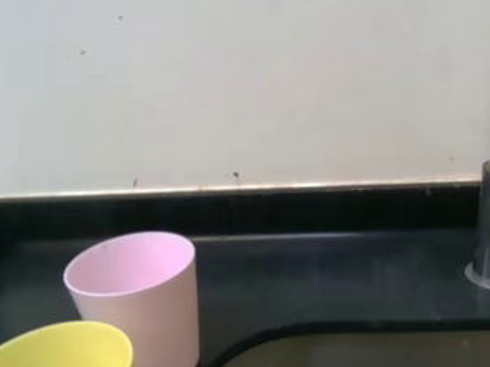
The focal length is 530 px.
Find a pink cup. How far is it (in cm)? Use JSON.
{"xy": [140, 271], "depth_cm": 34.7}
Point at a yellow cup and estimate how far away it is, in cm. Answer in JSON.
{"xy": [76, 351], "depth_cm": 26.2}
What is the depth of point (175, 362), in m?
0.323
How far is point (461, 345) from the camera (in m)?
0.378
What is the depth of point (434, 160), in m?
0.486
